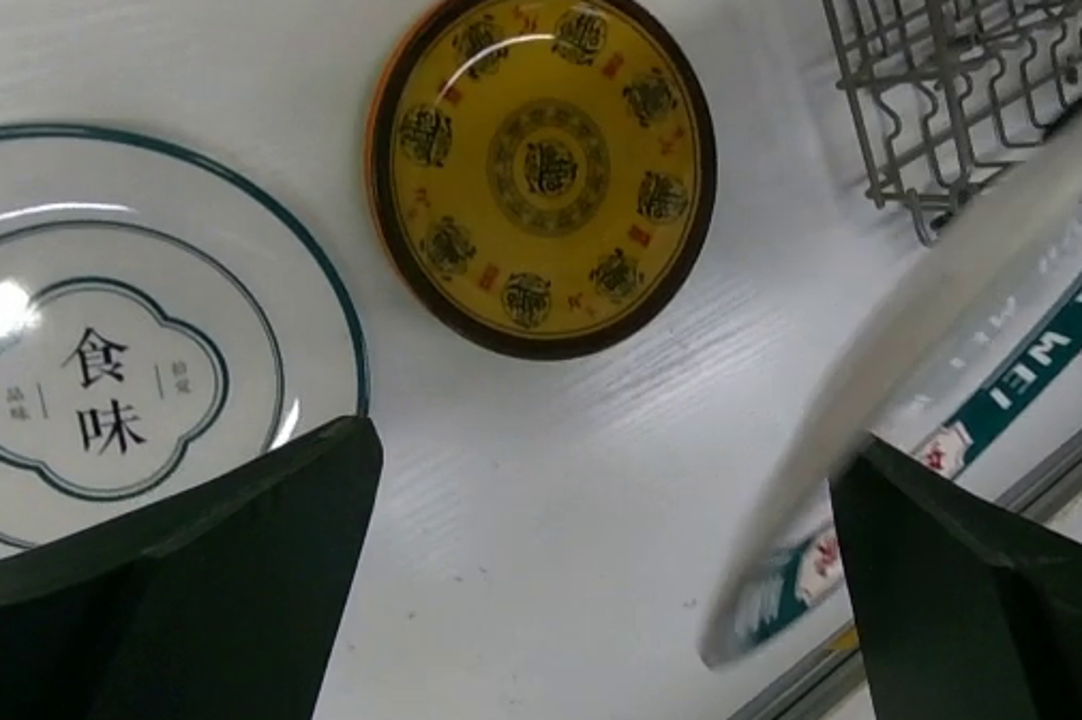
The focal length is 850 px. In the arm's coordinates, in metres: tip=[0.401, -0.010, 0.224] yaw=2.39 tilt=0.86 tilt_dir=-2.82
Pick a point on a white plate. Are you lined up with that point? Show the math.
White plate: at (153, 324)
Spot straight below the gripper: (359, 319)
Error right in the image ≈ -0.071 m
Error up in the image ≈ 0.002 m
Image right, in the arm's axes = (cos(yaw), sin(yaw)) = (cos(2.39), sin(2.39)) = (-0.731, 0.683)
Image up, in the arm's axes = (-sin(yaw), cos(yaw)) = (-0.683, -0.731)
Move = error right × image right + error up × image up = -0.071 × (-0.731, 0.683) + 0.002 × (-0.683, -0.731) = (0.051, -0.050) m
New position = tip + move = (0.401, -0.010) + (0.051, -0.050) = (0.452, -0.060) m
Distance to move = √(0.051² + (-0.050)²) = 0.071 m
Lined up (within 0.02 m)? 0.071 ≥ 0.02, so no
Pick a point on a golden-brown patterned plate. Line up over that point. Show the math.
Golden-brown patterned plate: at (543, 163)
Spot straight below the gripper: (359, 319)
Error right in the image ≈ 0.072 m
Error up in the image ≈ 0.061 m
Image right, in the arm's axes = (cos(yaw), sin(yaw)) = (cos(2.39), sin(2.39)) = (-0.731, 0.683)
Image up, in the arm's axes = (-sin(yaw), cos(yaw)) = (-0.683, -0.731)
Move = error right × image right + error up × image up = 0.072 × (-0.731, 0.683) + 0.061 × (-0.683, -0.731) = (-0.094, 0.005) m
New position = tip + move = (0.401, -0.010) + (-0.094, 0.005) = (0.307, -0.005) m
Distance to move = √((-0.094)² + 0.005²) = 0.094 m
Lined up before moving (within 0.02 m)? 0.094 ≥ 0.02, so no
